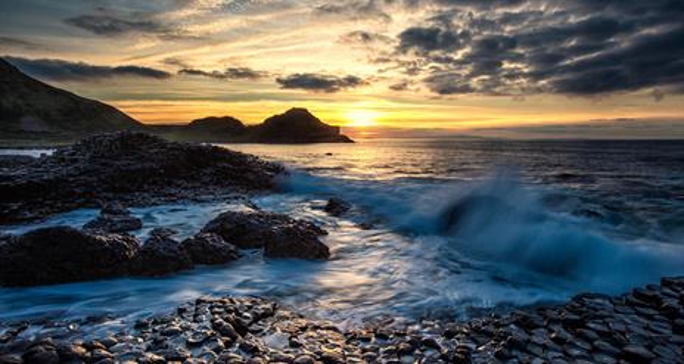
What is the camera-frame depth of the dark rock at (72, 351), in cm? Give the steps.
Edges: (58, 353), (86, 351)
Physical size parallel to the image plane ≈ 26.3 cm
Apparent size = √((86 − 58)² + (353 − 351)²) = 28 px
Focal length ≈ 420 px
Distance = focal length × physical size / apparent size = 420 × 26.3 / 28 = 394.5 cm
